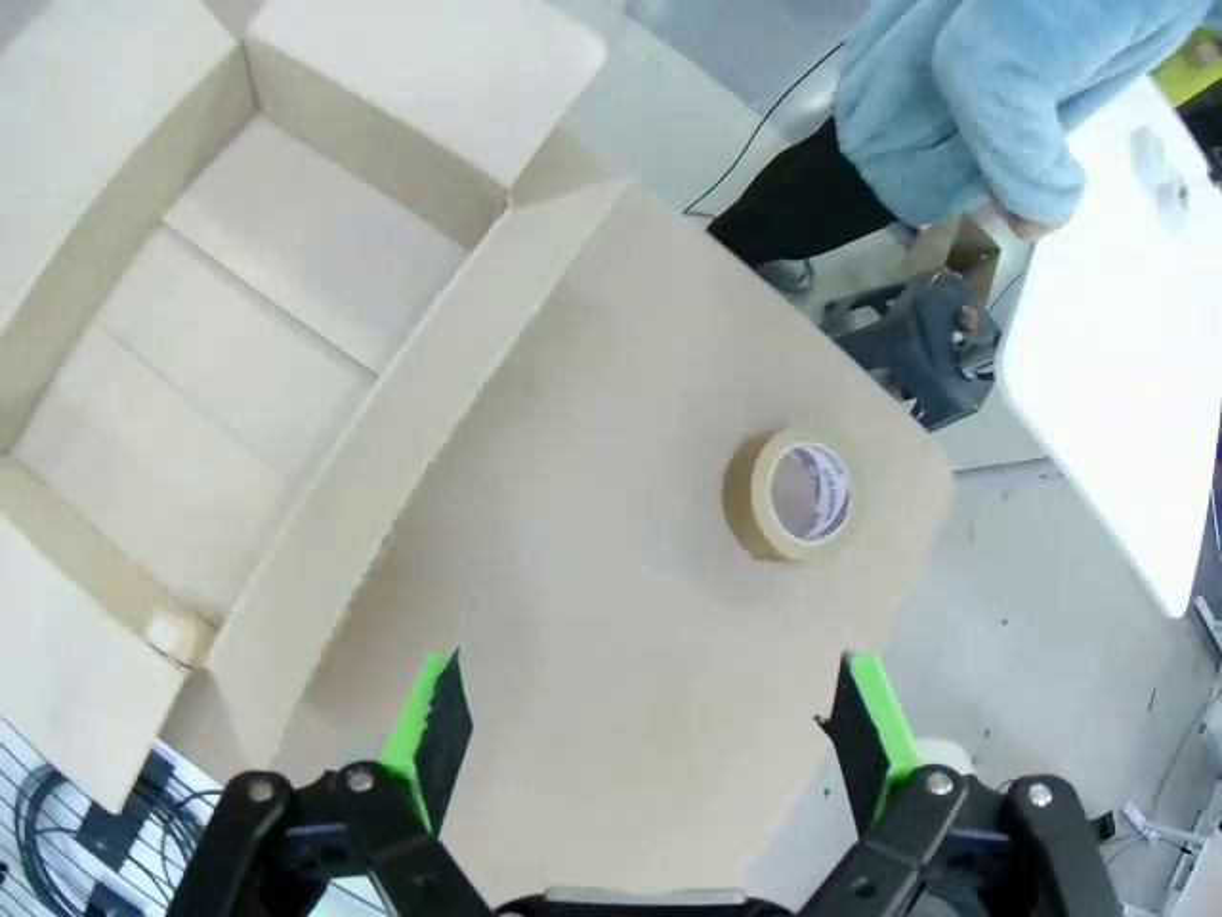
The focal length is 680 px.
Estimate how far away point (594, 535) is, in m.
0.518
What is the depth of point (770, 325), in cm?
58.2
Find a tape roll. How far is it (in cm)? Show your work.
Location: (783, 530)
Edges: (790, 428), (790, 560)
Size in the image = 560 - 428 = 132 px
Physical size ≈ 10.3 cm
Depth = focal length × physical size / size in the image = 680 × 10.3 / 132 = 53.1 cm
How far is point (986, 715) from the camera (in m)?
1.745
